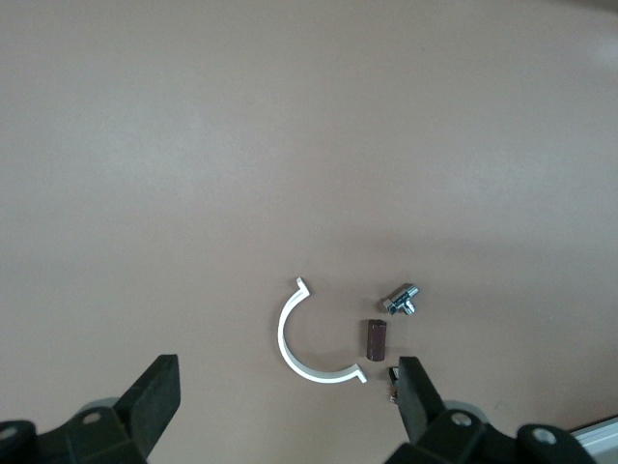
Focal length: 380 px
By my estimate, point (597, 409) is 0.656m from the camera.
The segment joining point (350, 142) and point (285, 116) has a length of 0.106m.
Seen from the camera, point (285, 116) lies at a depth of 0.566m.
